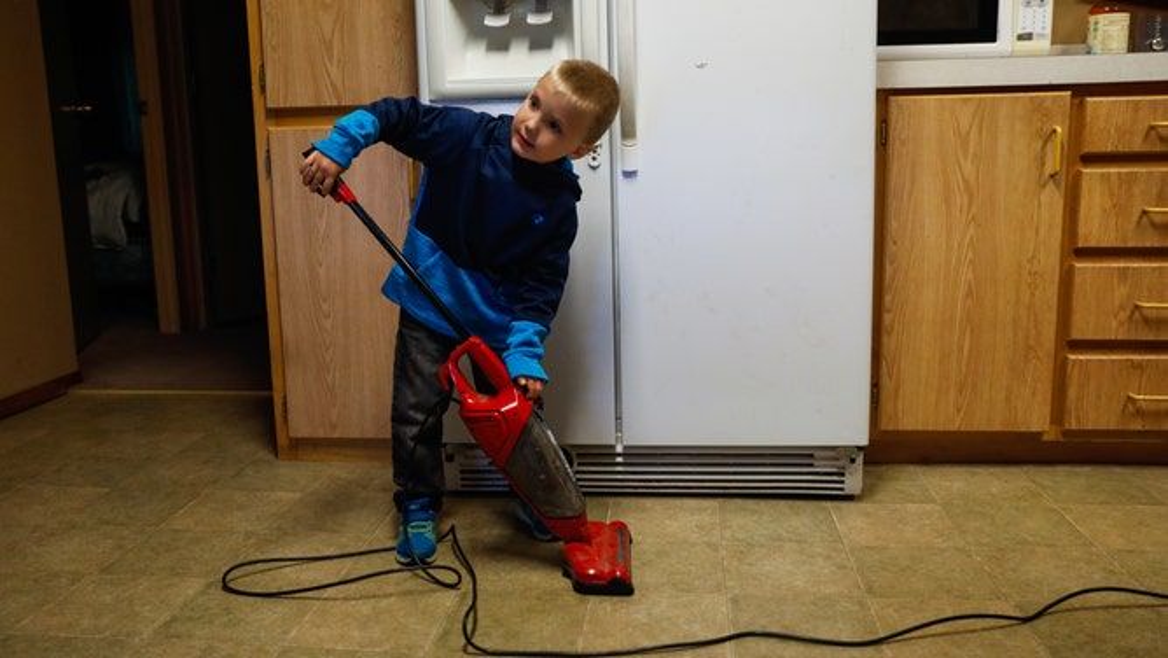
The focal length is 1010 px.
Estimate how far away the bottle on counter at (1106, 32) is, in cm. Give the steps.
Edge pixels: (1108, 5), (1108, 53)
Actual span ≈ 10.8 cm
Span in pixels = 53 - 5 = 48 px
Distance from the camera = focal length · actual span / span in pixels = 1010 · 10.8 / 48 = 227.2 cm
